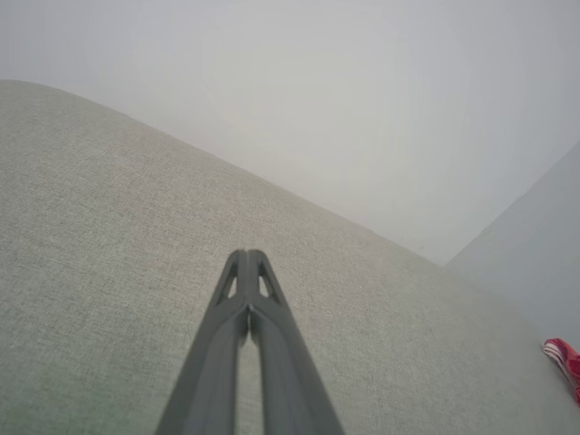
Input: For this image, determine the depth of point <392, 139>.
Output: 67.4 cm.
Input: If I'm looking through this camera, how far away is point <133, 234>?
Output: 23.9 cm.
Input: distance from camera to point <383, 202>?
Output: 76.2 cm.
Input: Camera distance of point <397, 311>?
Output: 35.4 cm.
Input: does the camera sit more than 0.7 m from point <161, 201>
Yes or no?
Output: No.
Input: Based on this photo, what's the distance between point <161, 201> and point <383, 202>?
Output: 59.4 cm.
